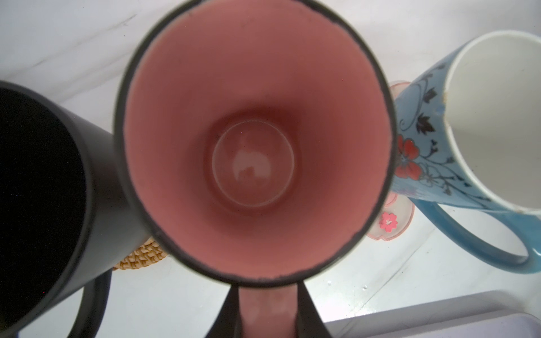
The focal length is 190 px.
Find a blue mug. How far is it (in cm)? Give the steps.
Pixel: (483, 122)
Edges: (466, 43), (466, 249)
Size in the image = 249 - 43 = 206 px
Real size ≈ 12.4 cm
Distance = focal length × real size / size in the image = 190 × 12.4 / 206 = 11.4 cm
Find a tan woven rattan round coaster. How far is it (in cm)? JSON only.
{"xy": [149, 254], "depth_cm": 16.3}
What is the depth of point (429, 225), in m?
0.187
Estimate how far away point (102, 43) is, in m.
0.188
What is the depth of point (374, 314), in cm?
17.3
